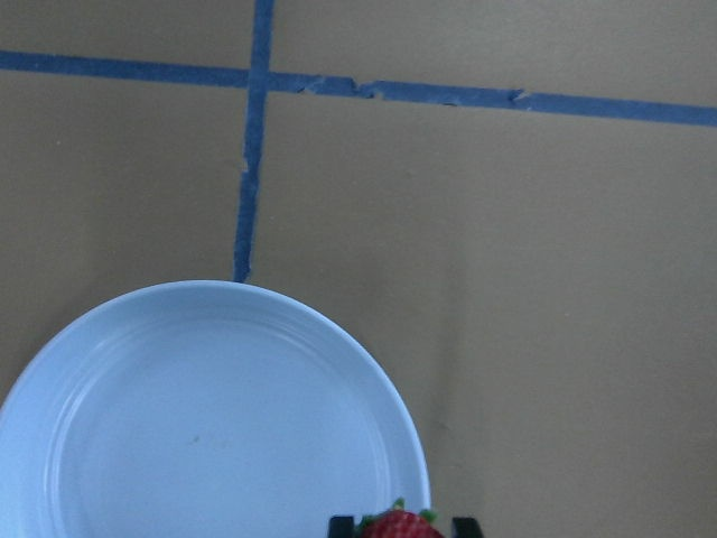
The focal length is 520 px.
**Taking depth into account, what's the distance between the spot at [593, 238] and the spot at [403, 73]?
a) 0.061 metres b) 0.029 metres c) 0.127 metres**
c) 0.127 metres

**From this vantage point, how far off is the spot at [385, 56]?
a) 0.264 metres b) 0.603 metres c) 0.399 metres**
a) 0.264 metres

**Tell me the distance between the spot at [186, 460] and the spot at [477, 291].
a) 0.167 metres b) 0.090 metres**
a) 0.167 metres

